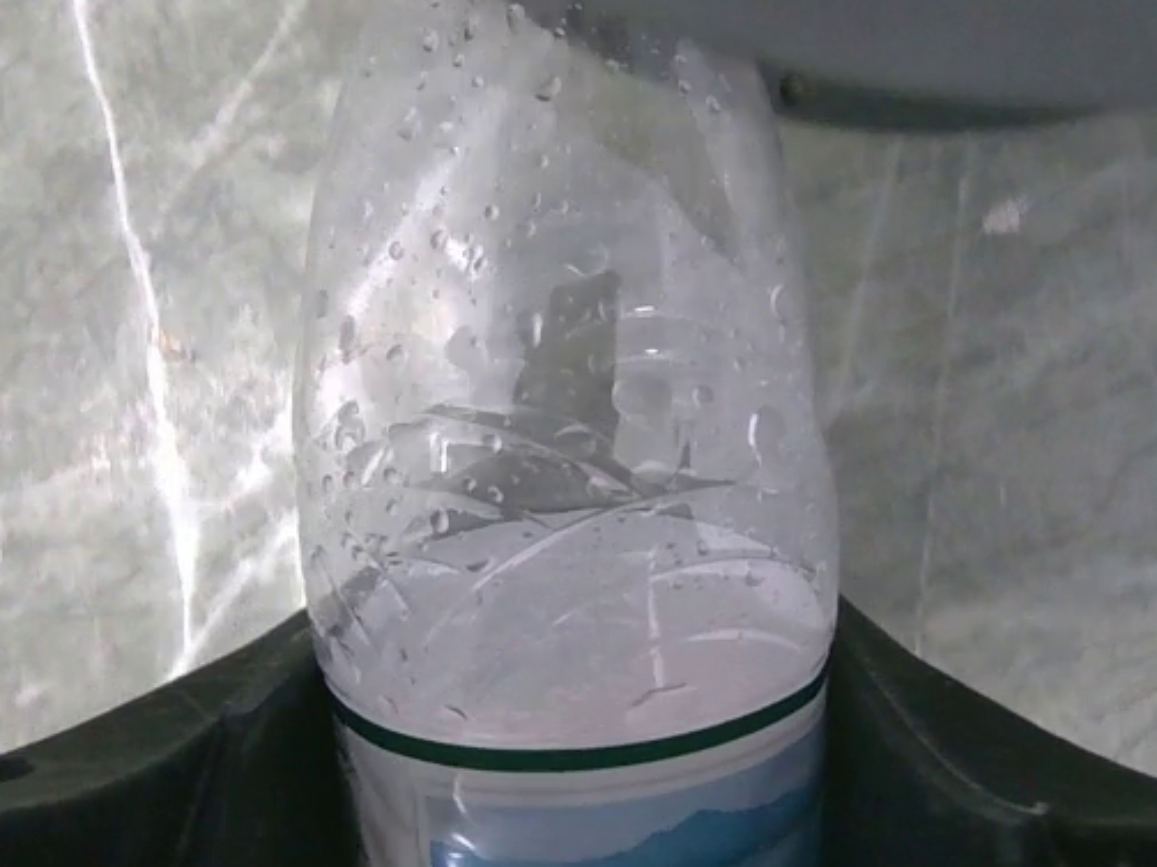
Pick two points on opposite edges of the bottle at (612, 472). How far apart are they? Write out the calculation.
Physical span: about 8.1 cm
Endpoints: (300, 472), (829, 472)
Span in the image = 829 - 300 = 529 px
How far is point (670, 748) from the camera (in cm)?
9.1
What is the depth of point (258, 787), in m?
0.090
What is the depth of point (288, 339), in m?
0.150
